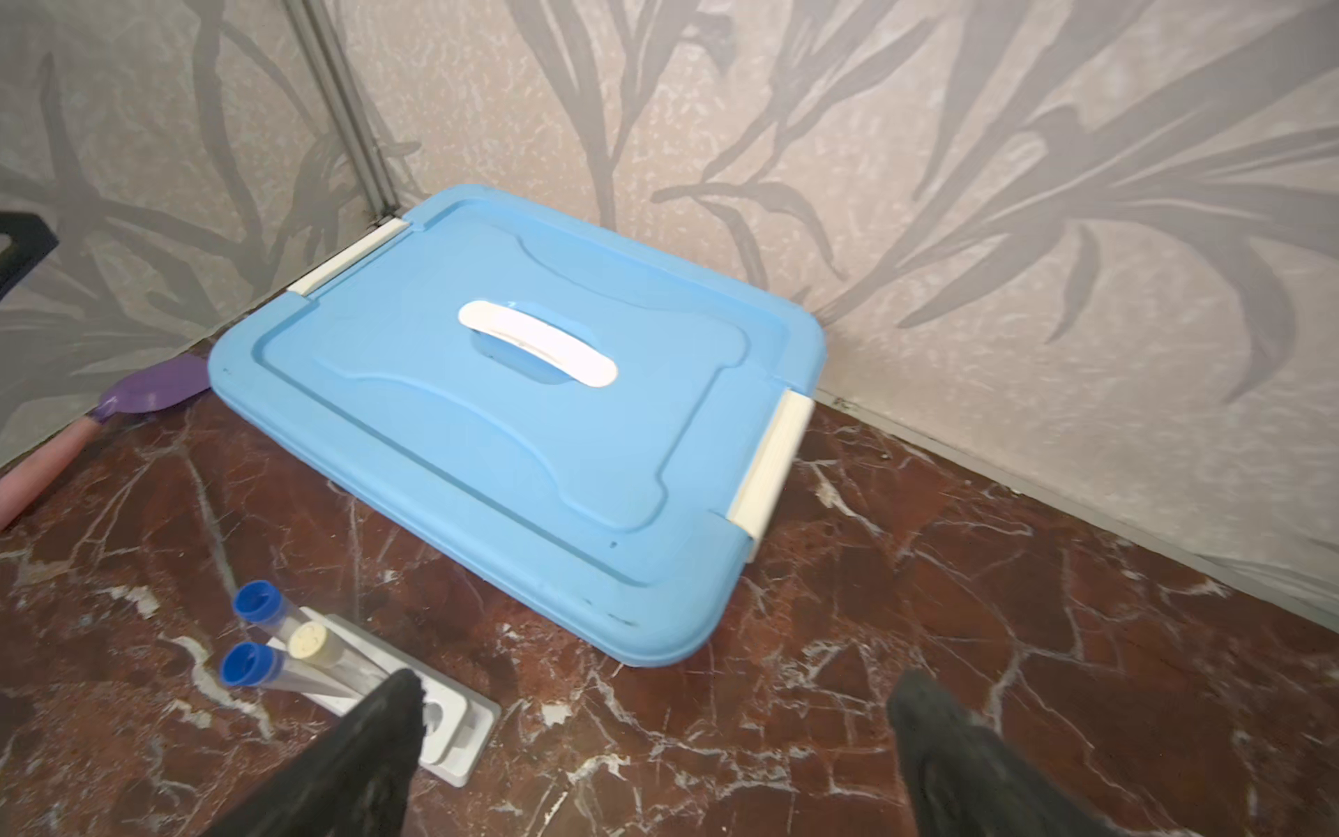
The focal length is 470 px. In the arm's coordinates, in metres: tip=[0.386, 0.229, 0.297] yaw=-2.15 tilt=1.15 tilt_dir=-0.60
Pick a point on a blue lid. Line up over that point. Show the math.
Blue lid: at (565, 480)
Spot straight below the gripper: (634, 791)
Gap right in the image ≈ -0.038 m
Gap up in the image ≈ 0.111 m
Image right, in the arm's axes = (cos(yaw), sin(yaw)) = (cos(-2.15), sin(-2.15)) = (-0.547, -0.837)
Image up, in the arm's axes = (-sin(yaw), cos(yaw)) = (0.837, -0.547)
Move = gap right × image right + gap up × image up = -0.038 × (-0.547, -0.837) + 0.111 × (0.837, -0.547) = (0.114, -0.029) m
Goal = tip + move = (0.386, 0.229) + (0.114, -0.029) = (0.500, 0.200) m
Distance to move = √(0.114² + (-0.029)²) = 0.118 m
Lined up before moving (within 0.02 m)? 0.118 ≥ 0.02, so no
